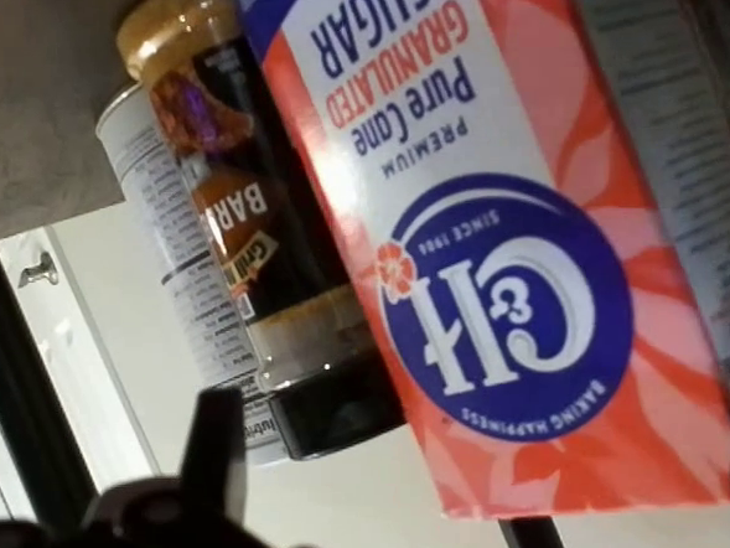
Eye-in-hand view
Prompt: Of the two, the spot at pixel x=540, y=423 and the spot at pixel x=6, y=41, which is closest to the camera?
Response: the spot at pixel x=540, y=423

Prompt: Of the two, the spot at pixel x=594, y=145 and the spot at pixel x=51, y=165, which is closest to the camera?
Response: the spot at pixel x=594, y=145

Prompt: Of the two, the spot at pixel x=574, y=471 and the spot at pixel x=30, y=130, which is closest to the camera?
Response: the spot at pixel x=574, y=471

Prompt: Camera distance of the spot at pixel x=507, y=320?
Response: 19.6 cm

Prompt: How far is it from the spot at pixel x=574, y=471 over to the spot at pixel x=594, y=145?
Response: 6.9 cm

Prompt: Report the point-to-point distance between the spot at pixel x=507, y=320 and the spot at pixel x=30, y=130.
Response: 20.3 cm

